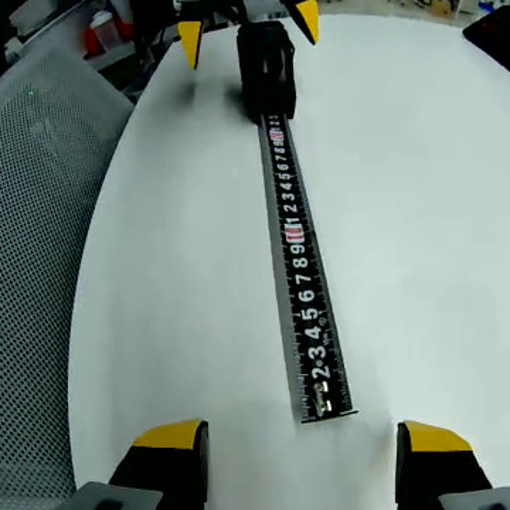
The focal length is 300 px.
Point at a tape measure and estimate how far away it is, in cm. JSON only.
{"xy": [319, 383], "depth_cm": 14.2}
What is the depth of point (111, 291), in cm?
17.4
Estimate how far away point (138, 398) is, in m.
0.144
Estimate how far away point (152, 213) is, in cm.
19.9
